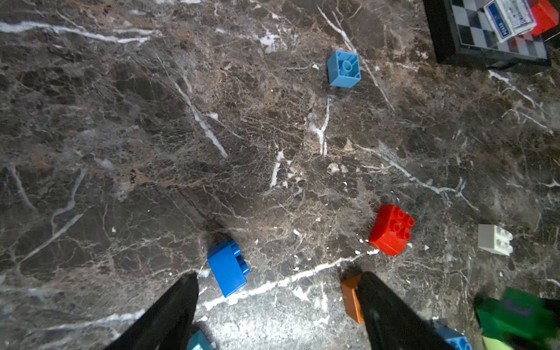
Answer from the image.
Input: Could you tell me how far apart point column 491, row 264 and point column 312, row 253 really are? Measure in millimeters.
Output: 293 mm.
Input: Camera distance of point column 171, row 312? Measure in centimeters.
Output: 7.3 cm.
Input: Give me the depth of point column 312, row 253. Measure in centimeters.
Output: 20.9 cm.
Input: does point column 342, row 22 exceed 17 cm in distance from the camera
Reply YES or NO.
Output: YES.
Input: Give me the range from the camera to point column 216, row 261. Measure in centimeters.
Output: 15.2 cm.
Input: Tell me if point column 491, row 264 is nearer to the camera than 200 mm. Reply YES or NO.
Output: NO.
